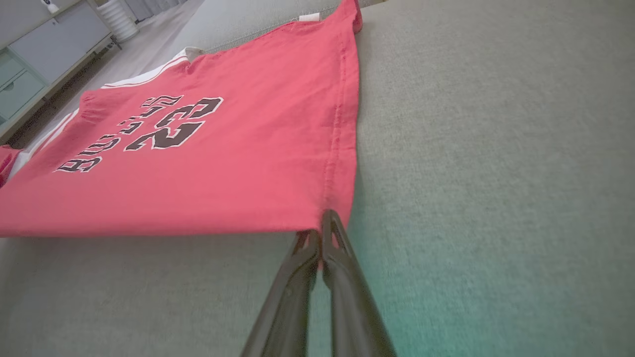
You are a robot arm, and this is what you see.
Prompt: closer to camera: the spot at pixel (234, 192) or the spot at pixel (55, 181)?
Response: The spot at pixel (234, 192)

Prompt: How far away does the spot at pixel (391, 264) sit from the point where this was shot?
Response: About 13.4 centimetres

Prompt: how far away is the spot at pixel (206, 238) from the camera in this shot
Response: About 17.5 centimetres

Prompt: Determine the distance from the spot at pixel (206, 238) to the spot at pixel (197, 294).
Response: About 3.8 centimetres

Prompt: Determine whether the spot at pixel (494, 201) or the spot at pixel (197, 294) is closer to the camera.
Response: The spot at pixel (494, 201)

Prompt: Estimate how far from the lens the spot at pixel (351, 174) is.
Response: About 15.5 centimetres

